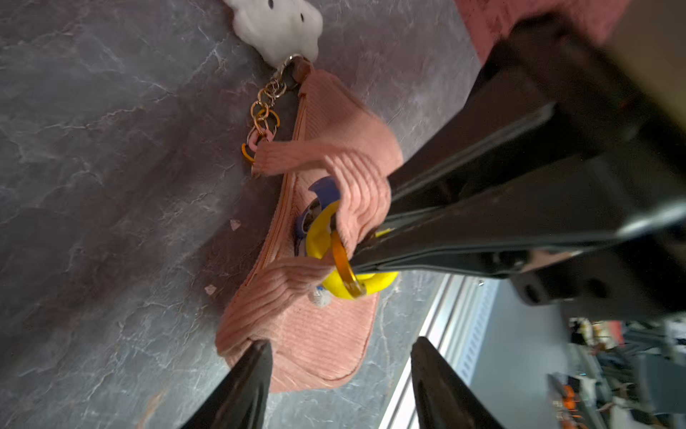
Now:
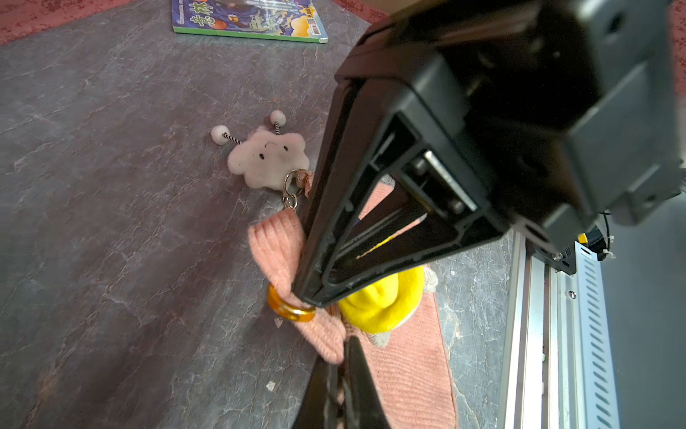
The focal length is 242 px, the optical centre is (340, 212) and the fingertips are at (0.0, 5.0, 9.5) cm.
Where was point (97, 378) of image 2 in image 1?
out of view
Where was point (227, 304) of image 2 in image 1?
[172, 180]
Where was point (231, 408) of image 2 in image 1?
[155, 302]
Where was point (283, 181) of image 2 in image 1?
[282, 60]
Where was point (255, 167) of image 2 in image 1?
[257, 11]
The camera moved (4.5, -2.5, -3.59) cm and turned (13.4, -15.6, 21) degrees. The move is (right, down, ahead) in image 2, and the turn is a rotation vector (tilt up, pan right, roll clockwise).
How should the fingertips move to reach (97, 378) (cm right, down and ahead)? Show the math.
Same point in image 1: out of view, so can't triangulate
Estimated depth: about 18.7 cm
Right of the camera: about -18.8 cm
Down from the camera: about 12.0 cm
Offset = (right, down, depth) - fingertips = (-18.8, 12.0, 18.7) - (0.0, 5.0, 9.5) = (-18.8, 7.0, 9.2) cm
Between the fingers? no
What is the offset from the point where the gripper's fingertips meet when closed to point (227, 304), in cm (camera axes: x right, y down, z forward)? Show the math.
Same point in image 1: (172, 180)
Lens distortion: small
With the camera's turn undone = (172, 180) rotated by (-13.4, 15.6, -21) degrees = (262, 281)
Parallax in x = 262 - 227 = 35 px
Pixels from centre = 262 - 340 = -78 px
Depth = (focal length * move right - pixels from centre * move ahead) / parallax = (242 * 4.5 - (-78) * (-3.59)) / 35 = (1089 - 280.02) / 35 = 808.98 / 35 = 23.1 cm
Right of the camera: about -10.8 cm
Down from the camera: about 8.2 cm
Offset = (right, down, depth) - fingertips = (-10.8, 8.2, 23.1) - (0.0, 5.0, 9.5) = (-10.8, 3.2, 13.6) cm
Between the fingers? no
